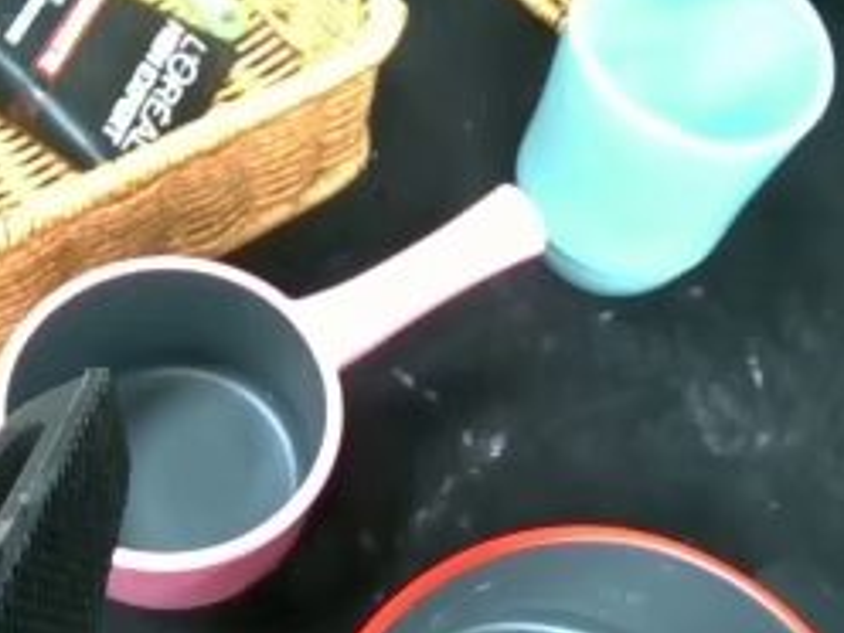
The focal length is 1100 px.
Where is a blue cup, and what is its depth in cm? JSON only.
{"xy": [685, 96], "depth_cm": 35.4}
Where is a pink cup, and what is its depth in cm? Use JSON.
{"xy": [226, 352], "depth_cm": 32.7}
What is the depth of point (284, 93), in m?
0.313
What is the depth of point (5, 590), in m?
0.093
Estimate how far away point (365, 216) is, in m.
0.381
